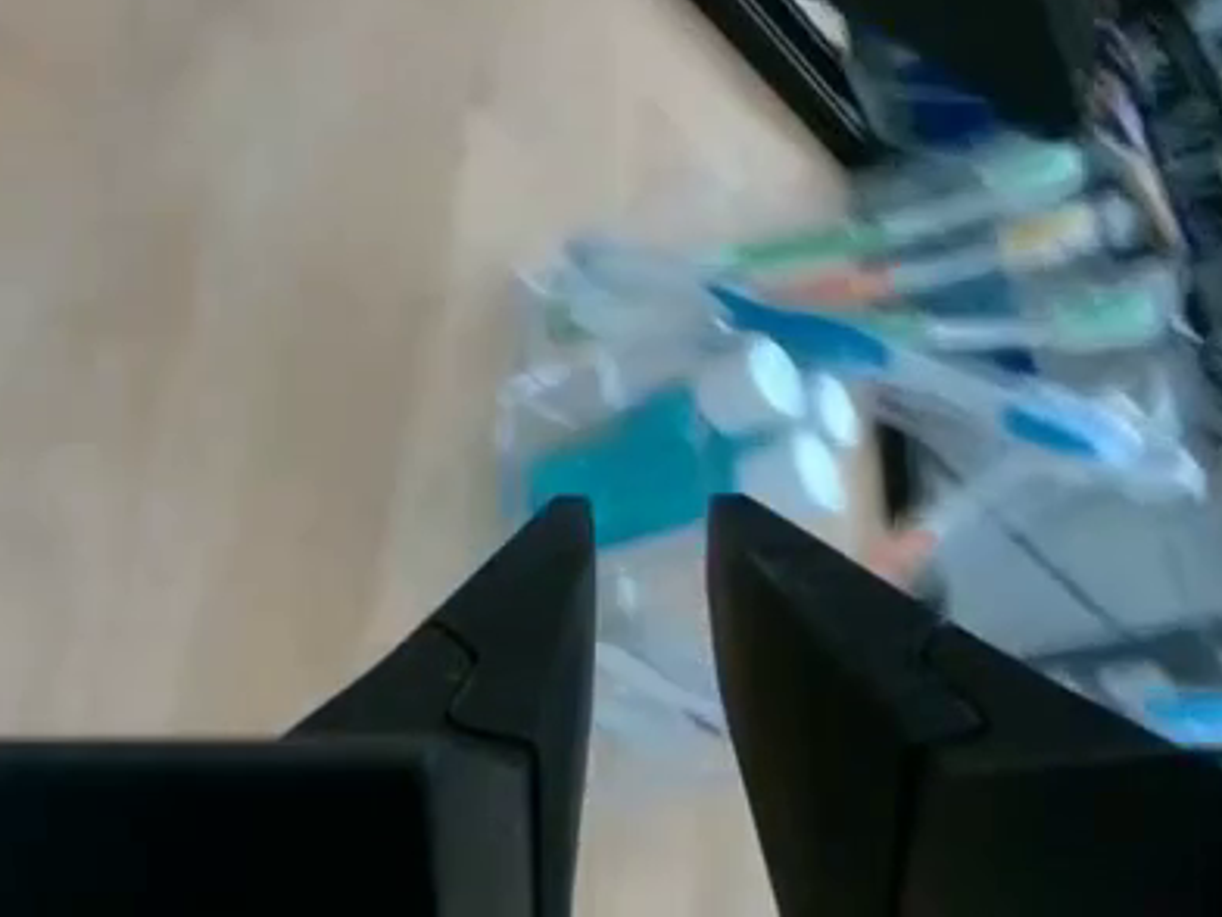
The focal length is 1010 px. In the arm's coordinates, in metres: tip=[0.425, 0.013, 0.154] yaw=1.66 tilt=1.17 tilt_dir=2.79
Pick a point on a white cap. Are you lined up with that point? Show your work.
White cap: pixel (749, 400)
Where the gripper would land, going straight down: (42, 773)
Offset right in the image ~ 0.119 m
Offset up in the image ~ 0.100 m
Image right, in the arm's axes = (cos(yaw), sin(yaw)) = (cos(1.66), sin(1.66)) = (-0.089, 0.996)
Image up, in the arm's axes = (-sin(yaw), cos(yaw)) = (-0.996, -0.089)
Move = offset right * image right + offset up * image up = 0.119 * (-0.089, 0.996) + 0.100 * (-0.996, -0.089) = (-0.110, 0.110) m
New position = tip + move = (0.425, 0.013) + (-0.110, 0.110) = (0.315, 0.123) m
Distance to move = sqrt((-0.110)**2 + 0.110**2) = 0.156 m
Lined up (within 0.02 m)? 0.156 >= 0.02, so no
